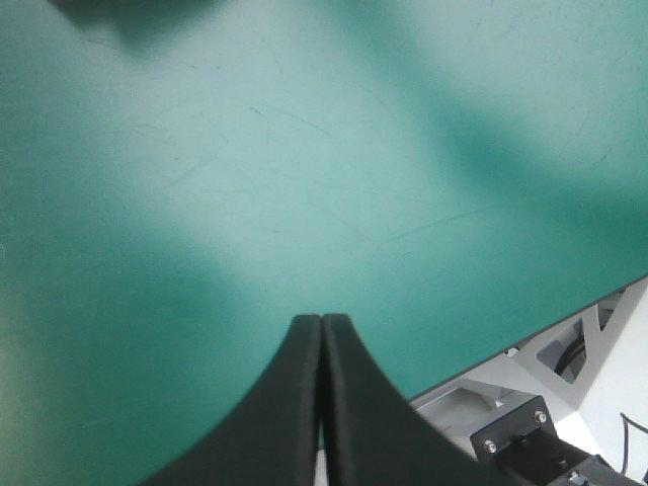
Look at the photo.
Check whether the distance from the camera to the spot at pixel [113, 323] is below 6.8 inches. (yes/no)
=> No
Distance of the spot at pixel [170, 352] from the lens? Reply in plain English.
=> 10.7 inches, roughly.
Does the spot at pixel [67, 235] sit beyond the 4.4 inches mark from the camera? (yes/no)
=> Yes
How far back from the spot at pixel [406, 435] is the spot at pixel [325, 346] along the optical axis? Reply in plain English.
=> Close to 1.1 inches.
